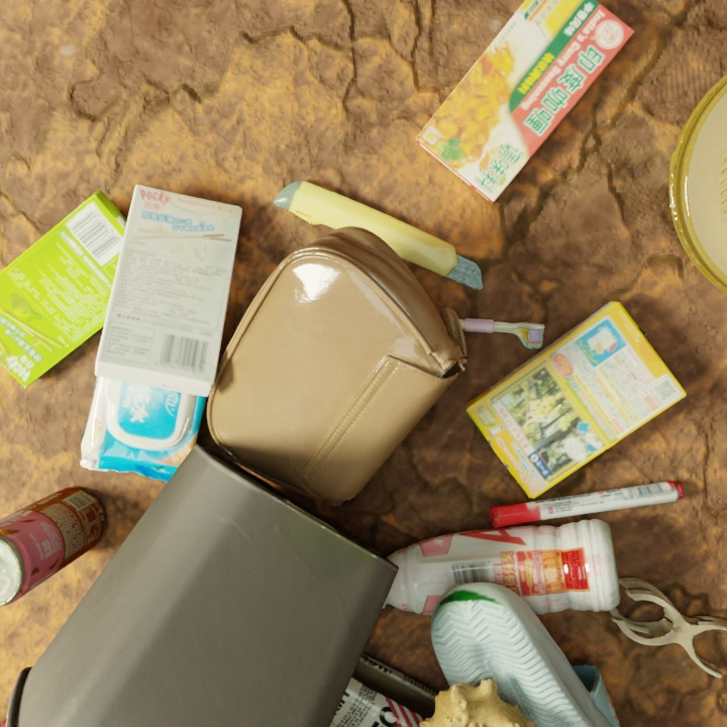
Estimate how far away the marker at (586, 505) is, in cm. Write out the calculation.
Edge pixels: (490, 518), (683, 489)
Real size across the view ≈ 14.8 cm
Size in the image = sqrt((683 - 490)^2 + (518 - 489)^2) = 195 px
Focal length ≈ 930 px
Distance from the camera = focal length * real size / size in the image = 930 * 14.8 / 195 = 70.6 cm
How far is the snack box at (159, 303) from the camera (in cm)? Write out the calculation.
Edge pixels: (189, 195), (148, 386)
Real size across the view ≈ 14.6 cm
Size in the image = sqrt((189 - 148)^2 + (386 - 195)^2) = 195 px
Distance from the camera = focal length * real size / size in the image = 930 * 14.6 / 195 = 69.6 cm
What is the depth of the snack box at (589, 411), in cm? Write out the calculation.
Edge pixels: (496, 456), (652, 346)
Real size across the view ≈ 14.4 cm
Size in the image = sqrt((652 - 496)^2 + (456 - 346)^2) = 191 px
Distance from the camera = focal length * real size / size in the image = 930 * 14.4 / 191 = 70.1 cm
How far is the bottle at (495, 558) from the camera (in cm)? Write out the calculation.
Edge pixels: (391, 585), (618, 574)
Real size across the view ≈ 17.3 cm
Size in the image = sqrt((618 - 391)^2 + (585 - 574)^2) = 227 px
Distance from the camera = focal length * real size / size in the image = 930 * 17.3 / 227 = 70.9 cm
